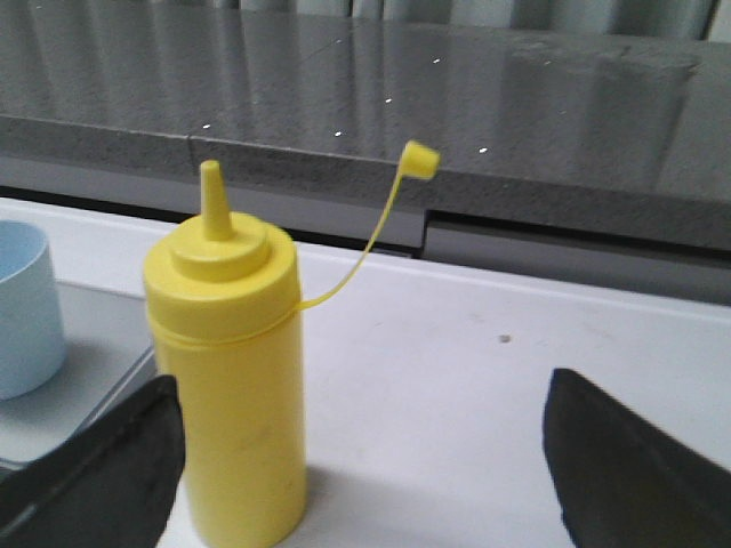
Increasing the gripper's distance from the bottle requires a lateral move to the right.
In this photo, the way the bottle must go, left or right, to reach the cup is left.
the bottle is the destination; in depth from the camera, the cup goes closer
